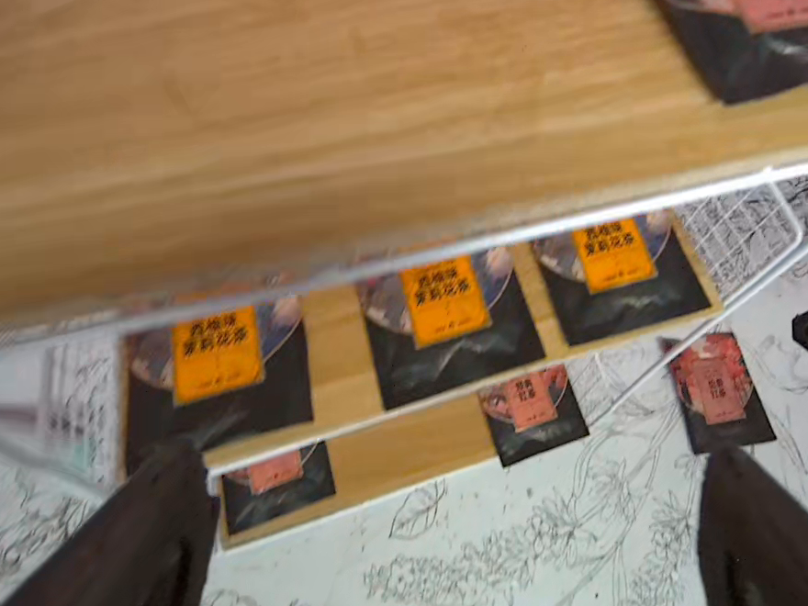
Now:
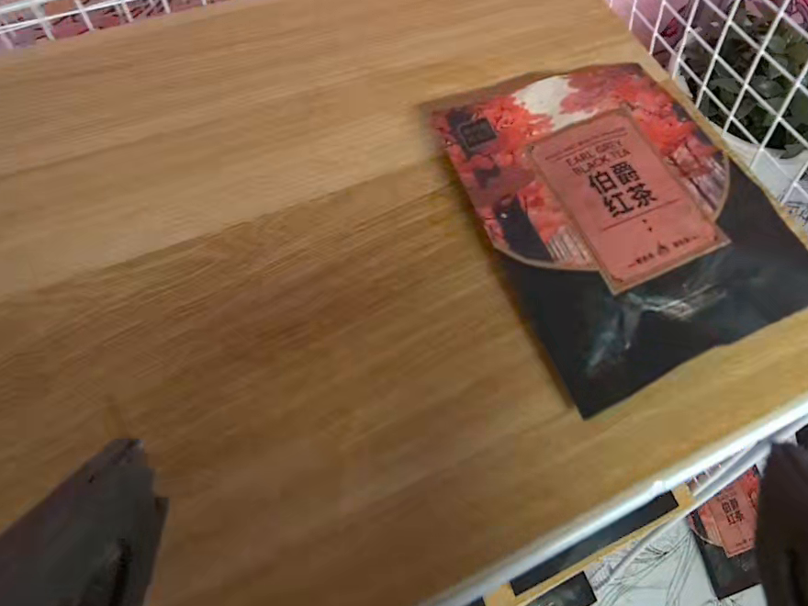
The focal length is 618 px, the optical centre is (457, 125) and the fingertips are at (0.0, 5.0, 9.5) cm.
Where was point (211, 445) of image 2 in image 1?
[436, 74]
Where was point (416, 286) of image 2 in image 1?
[587, 8]
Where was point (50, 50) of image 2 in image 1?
out of view
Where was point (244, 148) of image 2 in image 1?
out of view
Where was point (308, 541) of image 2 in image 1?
[515, 141]
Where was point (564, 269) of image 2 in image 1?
[710, 12]
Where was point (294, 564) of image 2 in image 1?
[505, 151]
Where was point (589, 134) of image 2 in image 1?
out of view
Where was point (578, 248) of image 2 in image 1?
out of view
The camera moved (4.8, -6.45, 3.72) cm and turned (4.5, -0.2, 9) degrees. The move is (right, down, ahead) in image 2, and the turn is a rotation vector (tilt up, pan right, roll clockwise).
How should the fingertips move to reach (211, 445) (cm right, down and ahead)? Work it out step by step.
In image 1: (436, 74)
Lens distortion: small
Without the rotation = (436, 74) rotated by (-4.5, 0.2, -9) degrees = (434, 126)
Parallax in y = 126 − 445 = -319 px
Pixels from centre = 126 − 125 = 1 px
Depth = (focal length × move down − pixels from centre × move ahead) ÷ parallax = (618 × (-6.45) − 1 × 3.72) ÷ (-319) = (-3986.1 − 3.72) ÷ (-319) = -3989.82 ÷ (-319) = 12.5 cm
Right of the camera ≈ -5.0 cm
Down from the camera ≈ 6.1 cm
From the fingertips = (right, down, depth) − fingertips = (-5.0, 6.1, 12.5) − (0.0, 5.0, 9.5) = (-5.0, 1.1, 3.0) cm
If I closed now, would that point be between the fingertips? no
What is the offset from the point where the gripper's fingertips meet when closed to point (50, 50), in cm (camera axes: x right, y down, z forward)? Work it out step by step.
In image 1: out of view, so can't triangulate
Depth ≈ 21.6 cm
Right of the camera ≈ -14.2 cm
Down from the camera ≈ -2.4 cm
From the fingertips = (right, down, depth) − fingertips = (-14.2, -2.4, 21.6) − (0.0, 5.0, 9.5) = (-14.2, -7.4, 12.1) cm
If I closed now, would that point be between the fingertips? no
